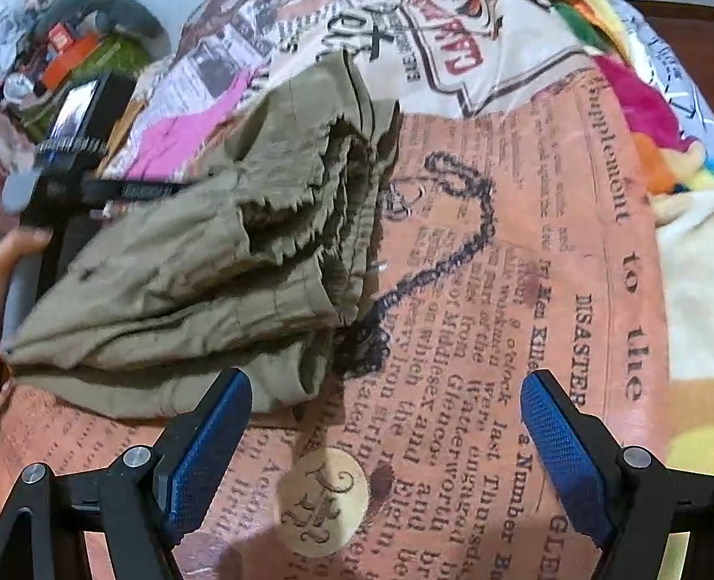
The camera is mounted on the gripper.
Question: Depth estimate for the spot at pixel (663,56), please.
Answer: 263 millimeters.

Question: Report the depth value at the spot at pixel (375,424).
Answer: 150 millimeters.

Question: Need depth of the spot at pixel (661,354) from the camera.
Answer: 149 millimeters.

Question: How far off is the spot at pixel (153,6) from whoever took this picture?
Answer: 1262 millimeters.

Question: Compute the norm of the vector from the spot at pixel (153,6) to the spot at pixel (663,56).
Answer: 1875 millimeters.

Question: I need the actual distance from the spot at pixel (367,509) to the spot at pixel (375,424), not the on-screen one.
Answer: 35 millimeters.

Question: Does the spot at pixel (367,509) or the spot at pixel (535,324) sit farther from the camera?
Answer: The spot at pixel (535,324).

